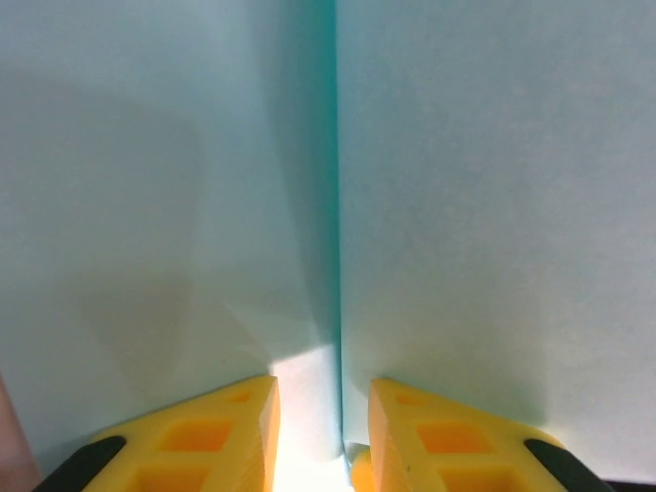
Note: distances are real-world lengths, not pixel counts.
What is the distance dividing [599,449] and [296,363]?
61mm

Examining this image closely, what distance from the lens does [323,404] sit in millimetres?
111

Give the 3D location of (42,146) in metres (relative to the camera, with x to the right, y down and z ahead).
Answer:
(-0.035, -0.013, 0.050)

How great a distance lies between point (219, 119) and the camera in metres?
0.064

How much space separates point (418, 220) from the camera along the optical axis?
7.2cm

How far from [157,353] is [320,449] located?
70mm

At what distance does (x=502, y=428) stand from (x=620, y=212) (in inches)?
1.52

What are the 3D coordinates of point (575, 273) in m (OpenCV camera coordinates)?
(0.038, 0.004, 0.059)

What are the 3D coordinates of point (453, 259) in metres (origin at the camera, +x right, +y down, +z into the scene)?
(0.023, 0.002, 0.070)

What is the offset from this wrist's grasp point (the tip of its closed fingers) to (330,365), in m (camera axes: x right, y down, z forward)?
(0.002, -0.004, 0.012)

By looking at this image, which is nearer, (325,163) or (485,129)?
(485,129)

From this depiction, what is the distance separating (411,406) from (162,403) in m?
0.046

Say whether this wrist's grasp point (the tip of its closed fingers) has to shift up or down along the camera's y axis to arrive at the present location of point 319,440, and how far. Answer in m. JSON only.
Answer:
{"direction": "down", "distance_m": 0.022}

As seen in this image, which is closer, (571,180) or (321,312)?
(571,180)

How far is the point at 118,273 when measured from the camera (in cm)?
6.2

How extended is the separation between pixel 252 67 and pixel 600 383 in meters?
0.074

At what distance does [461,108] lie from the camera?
61mm

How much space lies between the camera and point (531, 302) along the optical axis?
0.212ft

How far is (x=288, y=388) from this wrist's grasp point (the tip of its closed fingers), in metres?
0.010

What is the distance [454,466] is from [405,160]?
4.8cm

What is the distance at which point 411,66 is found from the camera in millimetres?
64

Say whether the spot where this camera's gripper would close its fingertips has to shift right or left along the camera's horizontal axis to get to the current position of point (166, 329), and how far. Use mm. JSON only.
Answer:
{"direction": "left", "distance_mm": 28}

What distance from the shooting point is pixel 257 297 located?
0.082 m

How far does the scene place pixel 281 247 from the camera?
0.269ft

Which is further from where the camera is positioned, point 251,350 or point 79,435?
point 251,350
